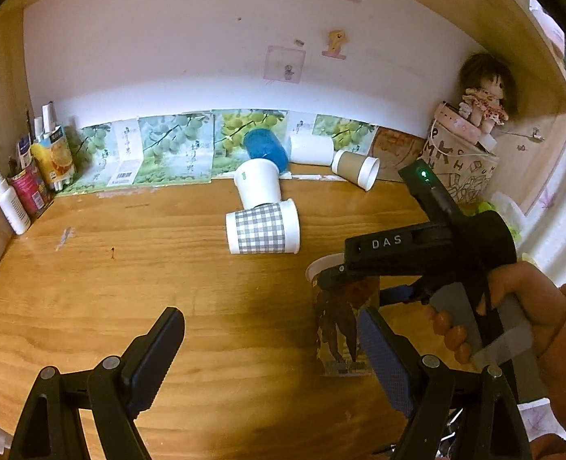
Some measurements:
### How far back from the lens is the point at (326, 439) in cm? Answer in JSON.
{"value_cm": 18.1}

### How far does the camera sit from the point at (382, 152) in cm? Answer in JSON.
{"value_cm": 58.3}

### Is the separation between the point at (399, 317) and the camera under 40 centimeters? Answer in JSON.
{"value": true}

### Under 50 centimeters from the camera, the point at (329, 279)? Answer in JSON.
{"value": true}

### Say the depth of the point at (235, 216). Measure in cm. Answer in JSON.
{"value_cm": 30.2}

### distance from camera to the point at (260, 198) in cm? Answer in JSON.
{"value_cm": 34.2}

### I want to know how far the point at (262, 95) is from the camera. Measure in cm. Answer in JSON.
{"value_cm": 43.8}

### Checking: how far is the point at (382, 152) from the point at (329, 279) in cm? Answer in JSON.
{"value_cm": 48.2}

